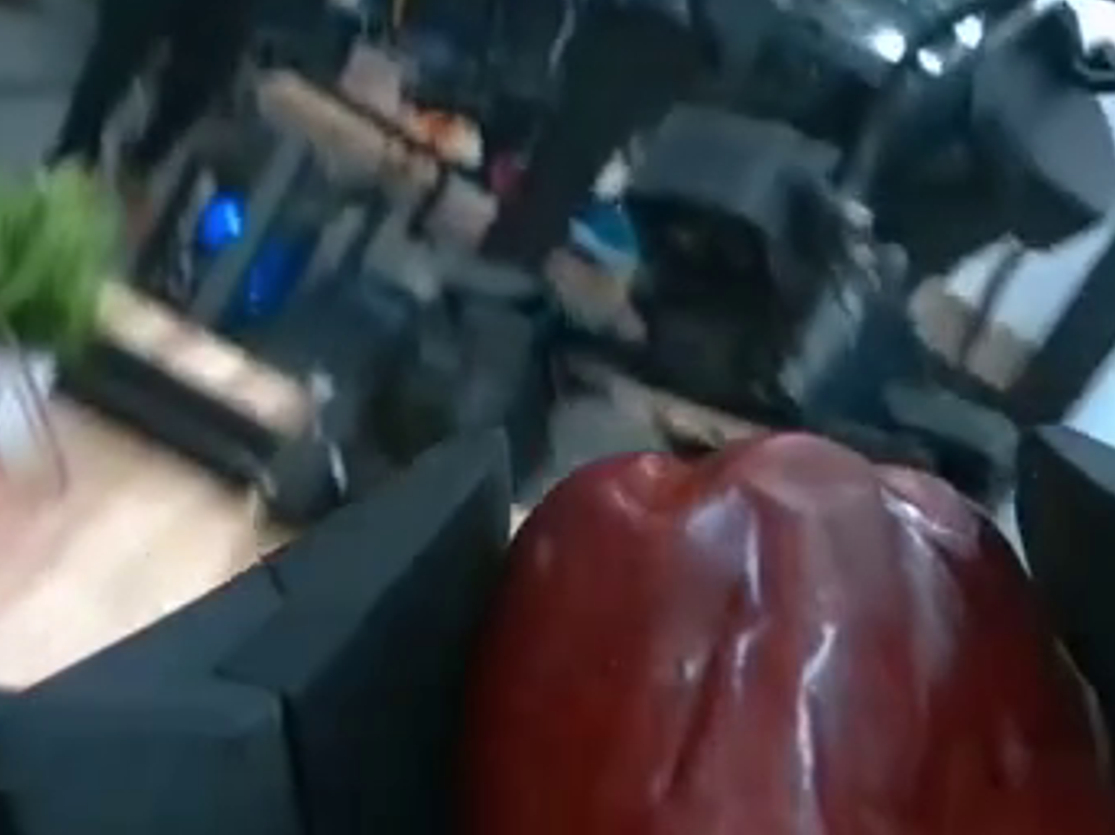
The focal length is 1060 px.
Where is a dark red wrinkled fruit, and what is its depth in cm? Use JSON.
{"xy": [778, 693], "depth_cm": 7.5}
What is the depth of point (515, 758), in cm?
8.0
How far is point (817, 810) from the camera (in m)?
0.071
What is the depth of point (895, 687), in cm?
7.8
